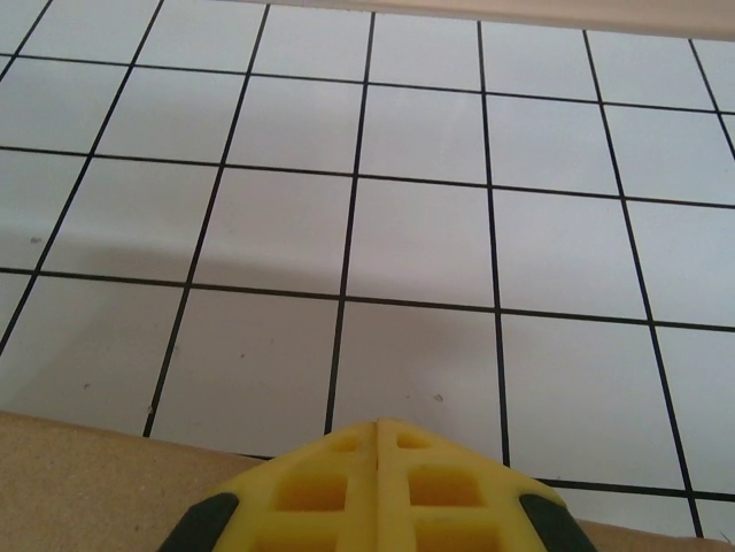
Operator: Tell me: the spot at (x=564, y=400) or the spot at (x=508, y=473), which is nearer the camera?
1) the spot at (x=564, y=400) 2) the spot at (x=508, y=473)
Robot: 2)
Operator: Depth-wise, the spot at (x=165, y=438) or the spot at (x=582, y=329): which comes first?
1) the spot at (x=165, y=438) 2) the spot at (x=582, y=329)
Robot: 1)
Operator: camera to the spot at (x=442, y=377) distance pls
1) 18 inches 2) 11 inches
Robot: 2)
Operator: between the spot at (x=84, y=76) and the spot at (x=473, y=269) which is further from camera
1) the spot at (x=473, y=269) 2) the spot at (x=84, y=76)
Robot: 2)
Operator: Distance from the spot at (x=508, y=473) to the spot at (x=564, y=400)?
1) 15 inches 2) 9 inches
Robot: 2)
